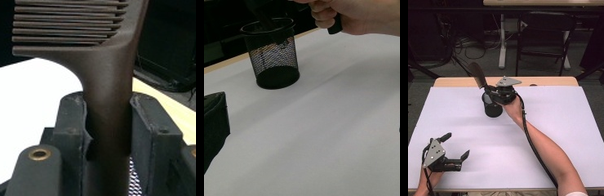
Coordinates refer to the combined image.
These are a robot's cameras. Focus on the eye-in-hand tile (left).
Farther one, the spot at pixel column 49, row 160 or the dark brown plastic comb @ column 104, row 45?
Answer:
The dark brown plastic comb @ column 104, row 45.
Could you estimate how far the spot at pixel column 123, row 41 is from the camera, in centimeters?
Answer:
Roughly 8.4 centimeters from the viewpoint.
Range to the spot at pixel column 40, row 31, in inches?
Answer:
3.4 inches.
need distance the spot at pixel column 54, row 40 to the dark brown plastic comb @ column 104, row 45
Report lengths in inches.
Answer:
It comes to 0.7 inches.
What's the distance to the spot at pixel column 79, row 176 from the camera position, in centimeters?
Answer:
The camera is 7.4 centimeters from the spot at pixel column 79, row 176.
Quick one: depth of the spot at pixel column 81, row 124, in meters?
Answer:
Roughly 0.076 meters.
